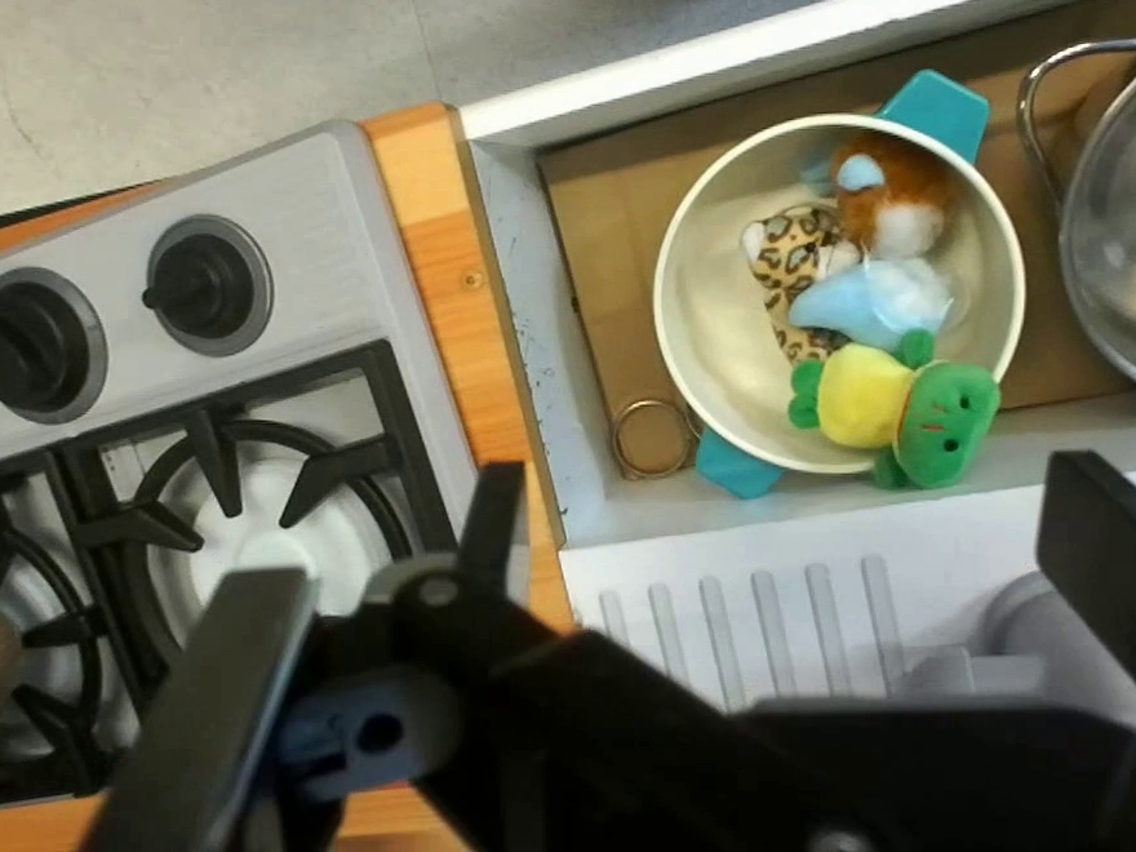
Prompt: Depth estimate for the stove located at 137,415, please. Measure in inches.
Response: 14.1 inches

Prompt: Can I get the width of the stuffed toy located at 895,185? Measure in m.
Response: 0.042 meters

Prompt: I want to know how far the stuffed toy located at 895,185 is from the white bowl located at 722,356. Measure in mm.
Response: 90 millimeters

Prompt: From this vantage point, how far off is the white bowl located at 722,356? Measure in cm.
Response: 37.0 centimeters

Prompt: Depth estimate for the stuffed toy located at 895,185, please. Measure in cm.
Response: 33.1 centimeters

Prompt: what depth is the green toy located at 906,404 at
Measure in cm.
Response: 33.1 centimeters

